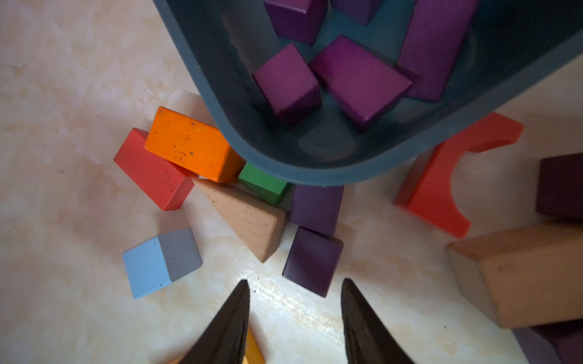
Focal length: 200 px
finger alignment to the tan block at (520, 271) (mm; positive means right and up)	[100, 12]
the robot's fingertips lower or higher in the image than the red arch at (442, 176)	lower
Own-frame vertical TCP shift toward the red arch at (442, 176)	up
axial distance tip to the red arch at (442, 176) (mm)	27
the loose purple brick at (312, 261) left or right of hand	right
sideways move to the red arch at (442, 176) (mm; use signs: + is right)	72
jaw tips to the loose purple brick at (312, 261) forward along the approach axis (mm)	26
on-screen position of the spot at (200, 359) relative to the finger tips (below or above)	below
